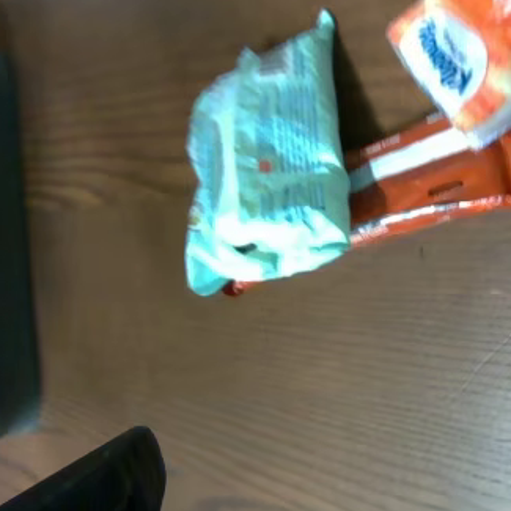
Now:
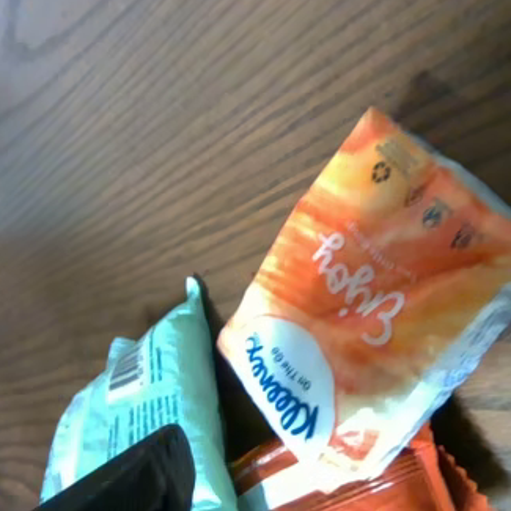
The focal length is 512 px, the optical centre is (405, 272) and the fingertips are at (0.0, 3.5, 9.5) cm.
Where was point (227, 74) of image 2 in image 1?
out of view
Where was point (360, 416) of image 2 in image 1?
[500, 83]
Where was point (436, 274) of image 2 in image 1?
out of view
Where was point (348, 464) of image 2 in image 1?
[481, 115]
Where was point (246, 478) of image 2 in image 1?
[355, 163]
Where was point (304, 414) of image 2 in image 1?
[460, 74]
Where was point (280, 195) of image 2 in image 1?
out of view
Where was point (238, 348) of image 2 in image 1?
[412, 29]
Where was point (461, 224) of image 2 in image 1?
out of view
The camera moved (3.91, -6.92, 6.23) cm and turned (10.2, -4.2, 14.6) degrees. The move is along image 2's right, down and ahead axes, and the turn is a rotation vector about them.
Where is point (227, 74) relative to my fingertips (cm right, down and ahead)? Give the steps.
In image 1: out of view, so can't triangulate
Depth ≈ 18.0 cm
Right of the camera = (x − centre x) × depth ÷ focal length = (227 − 405) × 18.0 ÷ 512 = -6.3 cm
Down from the camera = (y − centre y) × depth ÷ focal length = (74 − 272) × 18.0 ÷ 512 = -7.0 cm
Offset = (right, down, depth) − fingertips = (-6.3, -7.0, 18.0) − (0.0, 3.5, 9.5) = (-6.3, -10.5, 8.5) cm
Between the fingers? no
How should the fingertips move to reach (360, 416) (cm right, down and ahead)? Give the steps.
In image 1: (500, 83)
Lens distortion: small
Without the rotation = (500, 83) rotated by (-10.2, 4.2, -14.6) degrees = (495, 157)
Disparity in y = 157 − 416 = -259 px
Pixels from centre = 157 − 272 = -115 px
Depth = (focal length × move down − pixels from centre × move ahead) ÷ disparity = (512 × (-6.92) − (-115) × 6.23) ÷ (-259) = (-3543.04 − (-716.45)) ÷ (-259) = -2826.59 ÷ (-259) = 10.9 cm
Right of the camera = (x − centre x) × depth ÷ focal length = (360 − 405) × 10.9 ÷ 512 = -1.0 cm
Down from the camera = (y − centre y) × depth ÷ focal length = (416 − 272) × 10.9 ÷ 512 = 3.1 cm
Offset = (right, down, depth) − fingertips = (-1.0, 3.1, 10.9) − (0.0, 3.5, 9.5) = (-1.0, -0.4, 1.4) cm
Between the fingers? maybe
